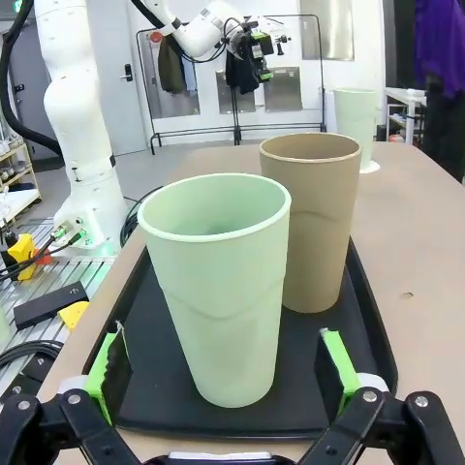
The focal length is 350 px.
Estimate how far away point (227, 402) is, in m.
0.24
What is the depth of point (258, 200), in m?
0.22
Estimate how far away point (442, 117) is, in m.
1.72
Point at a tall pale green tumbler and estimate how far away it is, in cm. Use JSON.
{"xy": [201, 270], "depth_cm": 17.1}
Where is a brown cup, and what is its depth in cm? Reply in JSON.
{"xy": [315, 165], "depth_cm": 24.2}
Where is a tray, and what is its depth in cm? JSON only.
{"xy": [162, 401], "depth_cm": 25.8}
